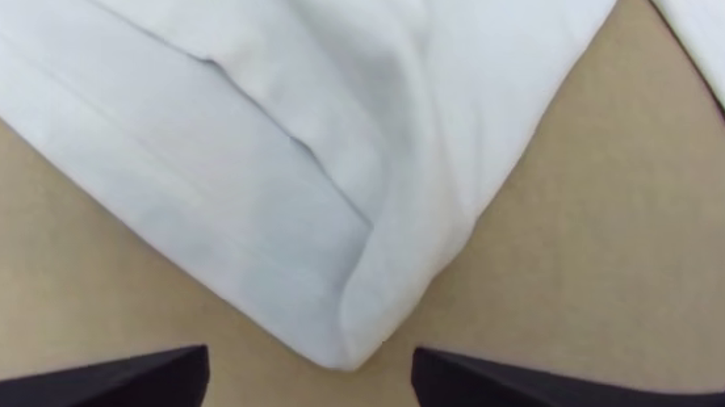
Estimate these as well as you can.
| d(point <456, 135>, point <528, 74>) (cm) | 6 |
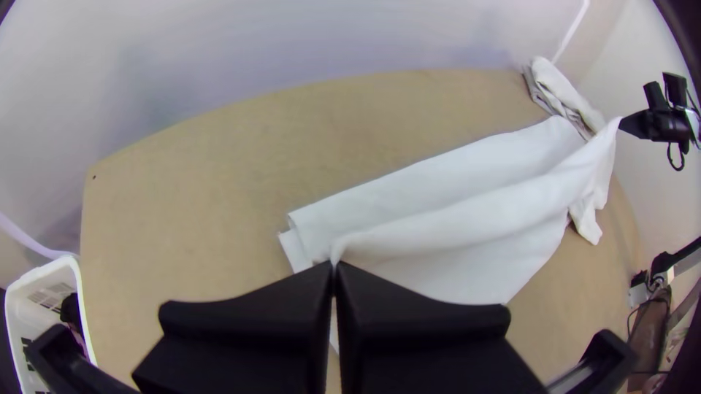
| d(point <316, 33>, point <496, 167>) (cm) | 35 |
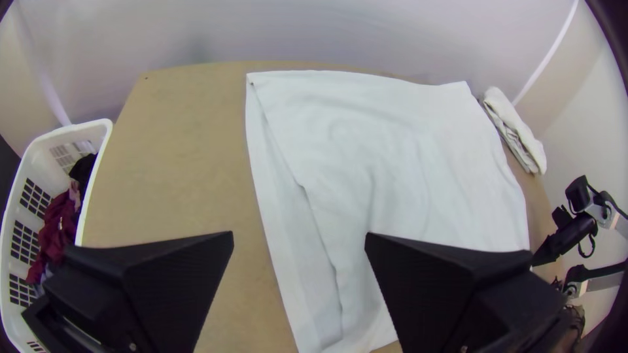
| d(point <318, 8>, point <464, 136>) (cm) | 46 |
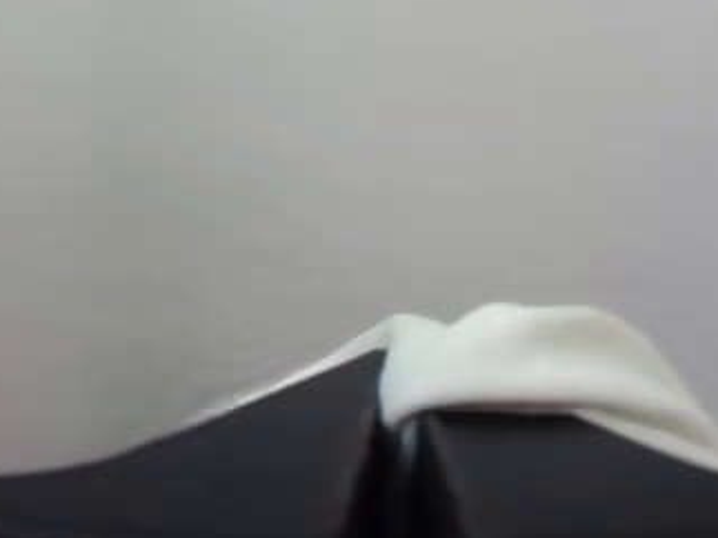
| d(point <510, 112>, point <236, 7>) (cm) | 20 |
